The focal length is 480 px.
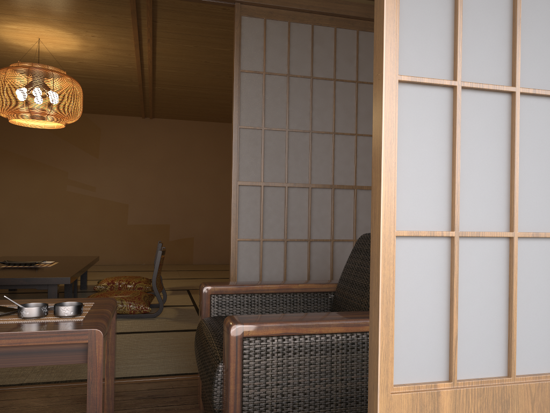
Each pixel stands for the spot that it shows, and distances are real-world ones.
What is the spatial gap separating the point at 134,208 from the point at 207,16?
4.69 meters

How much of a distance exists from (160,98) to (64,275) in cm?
378

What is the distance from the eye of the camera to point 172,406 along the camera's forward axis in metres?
2.05

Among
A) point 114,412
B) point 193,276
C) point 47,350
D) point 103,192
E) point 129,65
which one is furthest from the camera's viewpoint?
point 103,192

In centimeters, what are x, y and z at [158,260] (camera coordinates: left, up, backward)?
(94, -35, -384)

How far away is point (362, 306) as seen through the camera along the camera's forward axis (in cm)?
182

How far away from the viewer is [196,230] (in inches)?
327

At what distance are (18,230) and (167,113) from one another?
9.91 ft

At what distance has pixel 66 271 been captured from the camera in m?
3.91

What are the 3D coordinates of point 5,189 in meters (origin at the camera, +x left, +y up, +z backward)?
(4.28, 0.43, -7.56)

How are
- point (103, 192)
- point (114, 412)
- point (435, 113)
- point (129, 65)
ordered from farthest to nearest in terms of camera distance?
point (103, 192) > point (129, 65) > point (435, 113) > point (114, 412)

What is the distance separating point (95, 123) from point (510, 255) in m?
7.92

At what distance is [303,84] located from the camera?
341 cm

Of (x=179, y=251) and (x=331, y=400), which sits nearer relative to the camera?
(x=331, y=400)

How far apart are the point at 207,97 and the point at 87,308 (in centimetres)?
542

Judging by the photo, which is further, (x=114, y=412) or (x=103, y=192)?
(x=103, y=192)

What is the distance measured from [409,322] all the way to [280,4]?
89.7 inches

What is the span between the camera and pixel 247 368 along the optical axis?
130 centimetres

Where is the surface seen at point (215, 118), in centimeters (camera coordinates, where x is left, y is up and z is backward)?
(101, 165, -804)

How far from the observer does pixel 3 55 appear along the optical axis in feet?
16.6

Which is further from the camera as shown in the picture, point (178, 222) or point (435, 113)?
point (178, 222)

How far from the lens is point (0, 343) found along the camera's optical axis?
1268 mm

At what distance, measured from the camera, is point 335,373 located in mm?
1367
